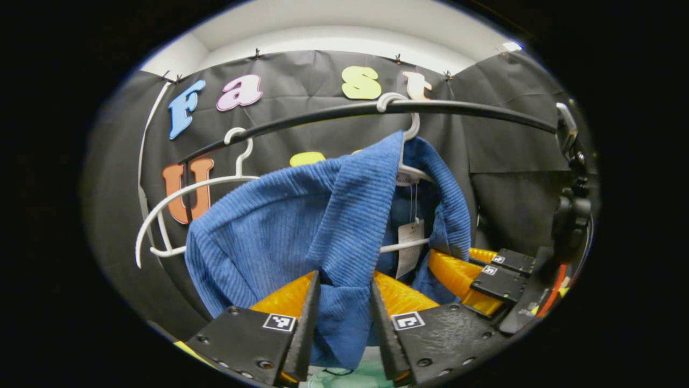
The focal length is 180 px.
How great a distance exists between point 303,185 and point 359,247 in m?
0.063

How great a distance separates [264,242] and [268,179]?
5.4 cm

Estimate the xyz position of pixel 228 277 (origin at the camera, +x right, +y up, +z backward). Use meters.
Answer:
(-0.088, -0.070, -0.097)

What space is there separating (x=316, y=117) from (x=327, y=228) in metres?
0.139

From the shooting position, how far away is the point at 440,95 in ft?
2.146

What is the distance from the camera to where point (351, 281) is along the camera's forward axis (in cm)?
10.8

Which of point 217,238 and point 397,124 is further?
point 397,124

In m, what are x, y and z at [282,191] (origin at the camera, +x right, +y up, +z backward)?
(-0.044, 0.005, -0.120)

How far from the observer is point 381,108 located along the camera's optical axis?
0.152 meters

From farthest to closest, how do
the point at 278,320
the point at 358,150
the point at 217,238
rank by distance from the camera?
1. the point at 358,150
2. the point at 217,238
3. the point at 278,320

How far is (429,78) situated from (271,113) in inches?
32.81

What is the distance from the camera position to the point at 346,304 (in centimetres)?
10.6

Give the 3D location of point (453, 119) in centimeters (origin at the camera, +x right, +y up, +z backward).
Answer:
(59.5, 47.4, -70.2)

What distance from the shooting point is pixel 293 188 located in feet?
0.397

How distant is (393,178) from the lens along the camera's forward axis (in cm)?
11.2

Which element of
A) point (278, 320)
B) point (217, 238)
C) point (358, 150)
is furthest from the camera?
point (358, 150)

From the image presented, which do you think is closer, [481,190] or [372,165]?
[372,165]

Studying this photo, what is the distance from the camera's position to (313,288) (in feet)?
0.320

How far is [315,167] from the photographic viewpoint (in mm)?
120

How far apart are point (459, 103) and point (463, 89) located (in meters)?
0.899

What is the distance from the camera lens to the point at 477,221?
0.666 meters

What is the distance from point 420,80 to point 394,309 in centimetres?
97.9

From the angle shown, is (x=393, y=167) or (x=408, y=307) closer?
(x=408, y=307)
